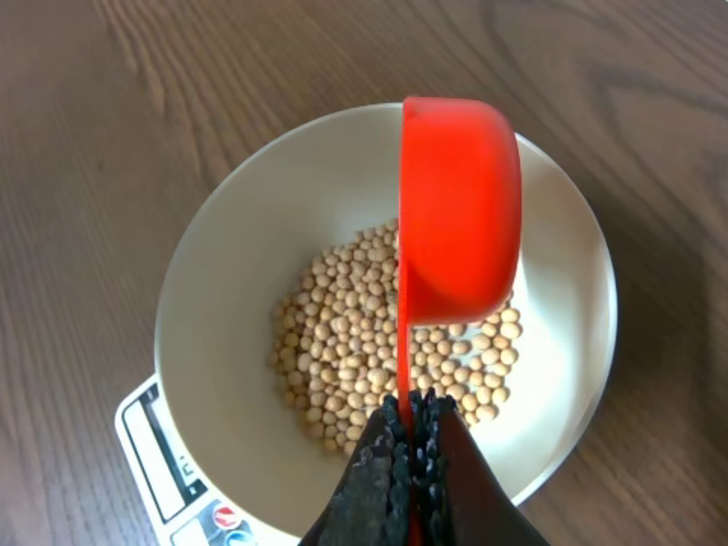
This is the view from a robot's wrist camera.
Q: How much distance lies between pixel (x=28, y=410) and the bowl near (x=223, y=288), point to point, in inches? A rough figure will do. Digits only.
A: 7
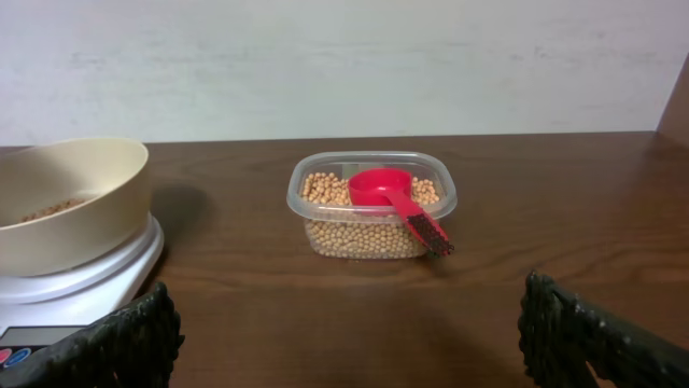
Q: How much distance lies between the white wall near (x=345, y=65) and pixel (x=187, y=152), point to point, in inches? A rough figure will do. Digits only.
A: 12
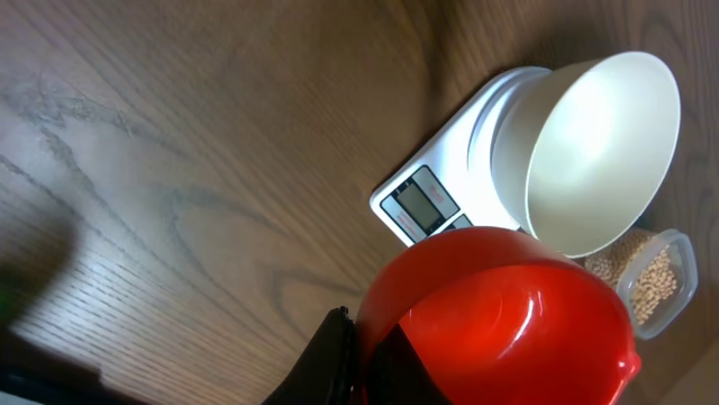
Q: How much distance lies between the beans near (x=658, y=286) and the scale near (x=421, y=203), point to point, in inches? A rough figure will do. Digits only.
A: 16
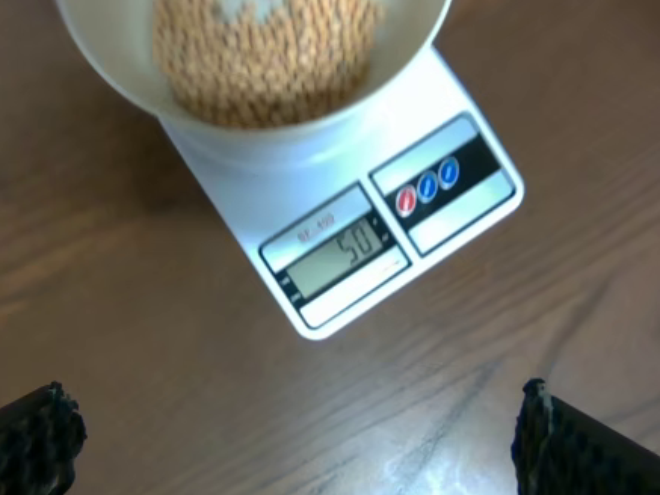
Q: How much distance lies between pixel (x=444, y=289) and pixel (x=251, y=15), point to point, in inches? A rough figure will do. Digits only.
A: 7
